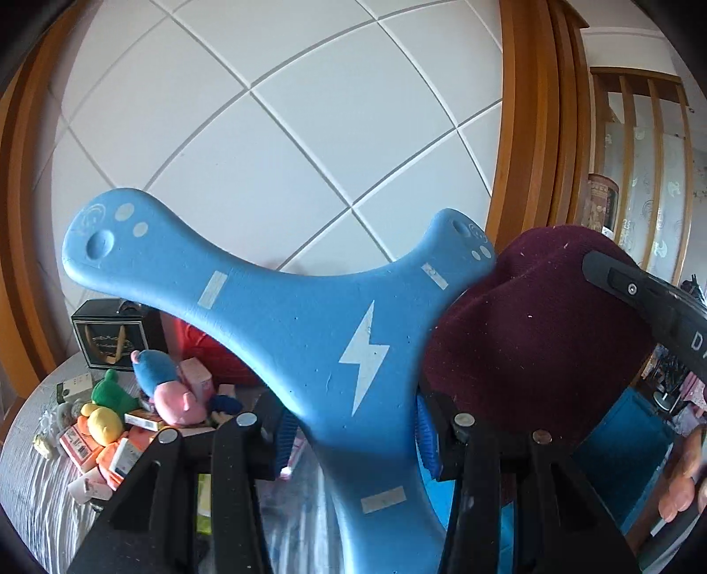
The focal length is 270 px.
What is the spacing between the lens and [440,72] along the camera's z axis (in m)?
0.533

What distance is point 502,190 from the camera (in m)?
0.660

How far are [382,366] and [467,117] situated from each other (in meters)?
0.833

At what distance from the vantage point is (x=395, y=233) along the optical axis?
27.97 inches

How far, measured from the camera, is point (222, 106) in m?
0.424

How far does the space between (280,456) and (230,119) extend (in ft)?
2.029

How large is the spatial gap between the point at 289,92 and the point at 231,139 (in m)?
0.166

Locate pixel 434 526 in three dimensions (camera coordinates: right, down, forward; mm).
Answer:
(32, 90, 76)

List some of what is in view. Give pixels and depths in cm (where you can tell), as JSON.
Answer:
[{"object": "white tiled wall", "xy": [274, 132], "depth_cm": 49.6}, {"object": "blue boomerang", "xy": [308, 353], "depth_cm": 9.3}, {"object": "table", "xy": [31, 476]}, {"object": "black box", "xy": [109, 340]}]

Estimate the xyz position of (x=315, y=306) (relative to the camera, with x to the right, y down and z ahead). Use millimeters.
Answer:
(-14, 3, 101)

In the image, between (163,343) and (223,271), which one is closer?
(223,271)

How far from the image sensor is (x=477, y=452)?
2.41 inches

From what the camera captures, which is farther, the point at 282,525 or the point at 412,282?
the point at 282,525

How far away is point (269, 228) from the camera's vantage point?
587 millimetres

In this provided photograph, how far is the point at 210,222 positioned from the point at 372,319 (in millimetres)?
563

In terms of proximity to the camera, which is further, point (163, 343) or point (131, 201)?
point (163, 343)

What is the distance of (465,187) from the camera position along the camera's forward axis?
2.385 feet

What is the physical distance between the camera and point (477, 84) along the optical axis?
1.888 ft
